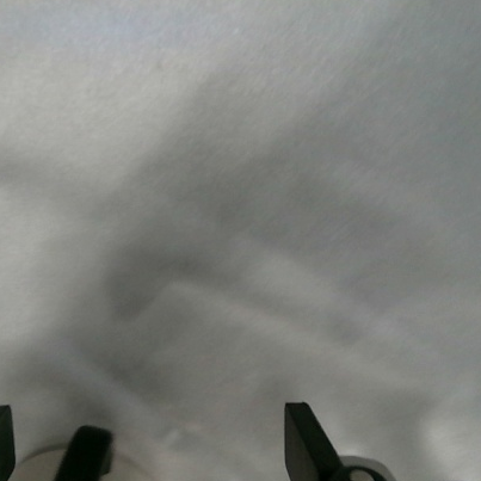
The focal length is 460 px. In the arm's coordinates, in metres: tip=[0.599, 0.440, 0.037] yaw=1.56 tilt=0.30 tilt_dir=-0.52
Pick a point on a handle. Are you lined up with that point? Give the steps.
Handle: at (74, 473)
Going straight down, the gripper lands at: (167, 350)
Error right in the picture ≈ -0.040 m
Error up in the picture ≈ -0.056 m
Picture right, in the arm's axes = (cos(yaw), sin(yaw)) = (cos(1.56), sin(1.56)) = (0.011, 1.000)
Picture up, in the arm's axes = (-sin(yaw), cos(yaw)) = (-1.000, 0.011)
Move = error right · picture right + error up · picture up = -0.040 · (0.011, 1.000) + (-0.056) · (-1.000, 0.011) = (0.056, -0.041) m
Target = tip + move = (0.599, 0.440) + (0.056, -0.041) = (0.655, 0.399) m
Length of the move = √(0.056² + (-0.041)²) = 0.069 m
Lined up (within 0.02 m)? 0.069 ≥ 0.02, so no
